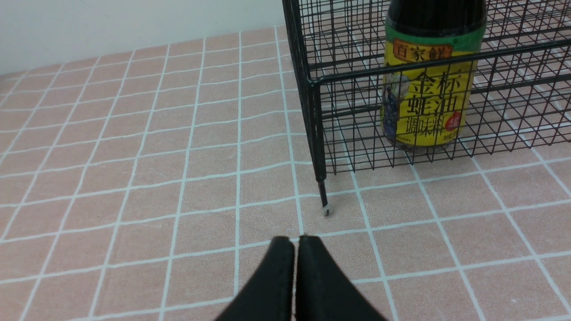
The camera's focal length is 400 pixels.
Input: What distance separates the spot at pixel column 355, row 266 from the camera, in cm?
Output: 30cm
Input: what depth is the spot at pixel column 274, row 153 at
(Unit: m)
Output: 0.40m
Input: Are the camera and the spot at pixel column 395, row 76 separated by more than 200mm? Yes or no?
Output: yes
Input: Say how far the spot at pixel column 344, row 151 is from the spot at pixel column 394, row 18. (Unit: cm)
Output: 13cm
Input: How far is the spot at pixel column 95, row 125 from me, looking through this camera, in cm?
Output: 46cm
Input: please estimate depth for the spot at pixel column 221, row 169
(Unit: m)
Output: 0.39m
